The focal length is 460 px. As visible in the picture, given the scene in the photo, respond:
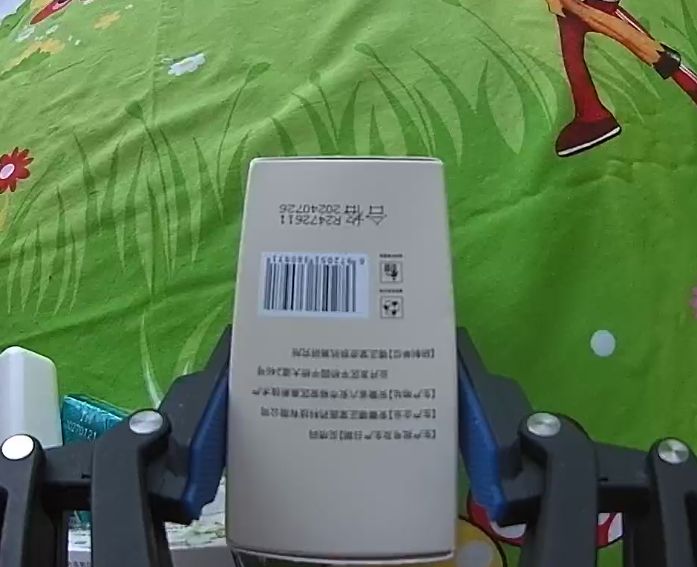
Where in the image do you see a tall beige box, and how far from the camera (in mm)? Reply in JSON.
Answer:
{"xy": [341, 348], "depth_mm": 99}

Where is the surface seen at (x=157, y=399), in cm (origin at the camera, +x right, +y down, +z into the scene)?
(-7.2, 4.6, 16.0)

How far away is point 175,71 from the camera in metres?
0.212

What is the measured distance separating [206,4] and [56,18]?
0.153 metres

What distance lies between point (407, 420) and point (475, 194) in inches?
4.13

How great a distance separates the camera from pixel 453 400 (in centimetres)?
9.5

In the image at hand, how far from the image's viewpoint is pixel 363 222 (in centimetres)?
10.7

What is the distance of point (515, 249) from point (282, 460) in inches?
4.45

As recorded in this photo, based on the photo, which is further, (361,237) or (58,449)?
(361,237)

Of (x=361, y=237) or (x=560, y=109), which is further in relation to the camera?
(x=560, y=109)

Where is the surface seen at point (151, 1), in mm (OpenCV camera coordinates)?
(-133, -182, 241)

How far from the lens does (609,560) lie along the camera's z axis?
0.122 metres

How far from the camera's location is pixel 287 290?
0.338ft

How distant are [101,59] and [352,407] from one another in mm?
261

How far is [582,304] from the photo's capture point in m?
0.151

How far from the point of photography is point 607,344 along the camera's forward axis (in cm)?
14.6

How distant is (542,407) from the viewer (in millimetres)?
143

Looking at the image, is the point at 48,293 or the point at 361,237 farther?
the point at 48,293
